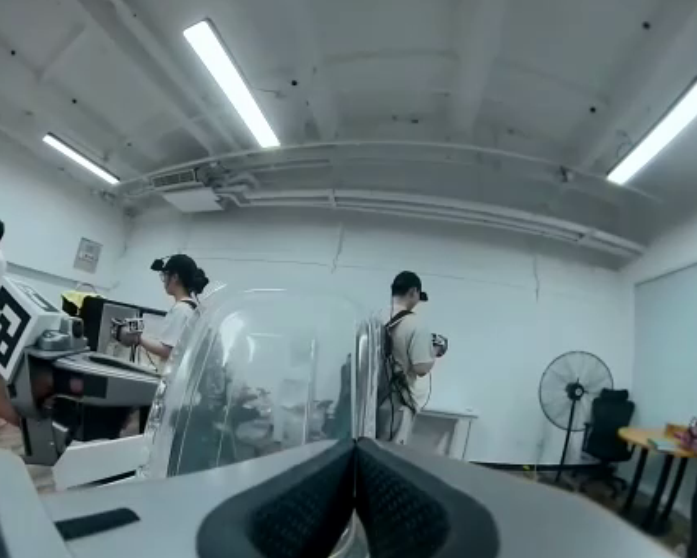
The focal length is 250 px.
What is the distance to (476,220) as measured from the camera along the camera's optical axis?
2472 mm

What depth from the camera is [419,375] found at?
1.307m

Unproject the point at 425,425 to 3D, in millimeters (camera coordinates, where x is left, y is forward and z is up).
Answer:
(-833, 2273, -1548)

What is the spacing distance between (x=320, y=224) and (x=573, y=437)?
4.066 meters

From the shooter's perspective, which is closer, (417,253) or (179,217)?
(417,253)

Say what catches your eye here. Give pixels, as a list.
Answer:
- container [258, 383]

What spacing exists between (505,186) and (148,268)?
5.622 m

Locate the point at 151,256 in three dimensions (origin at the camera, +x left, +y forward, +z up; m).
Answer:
(3.503, 3.835, 0.520)

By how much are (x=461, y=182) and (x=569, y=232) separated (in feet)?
4.503

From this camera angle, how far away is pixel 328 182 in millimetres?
3165

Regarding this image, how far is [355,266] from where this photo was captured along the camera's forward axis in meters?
2.986

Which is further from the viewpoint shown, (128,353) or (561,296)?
(561,296)

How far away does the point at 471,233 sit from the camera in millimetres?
2837

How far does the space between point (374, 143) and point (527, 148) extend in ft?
6.465

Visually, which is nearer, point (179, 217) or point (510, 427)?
point (510, 427)

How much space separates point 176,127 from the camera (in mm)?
2630

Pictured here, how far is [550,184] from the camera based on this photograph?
2.592m

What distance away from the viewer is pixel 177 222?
3897 mm
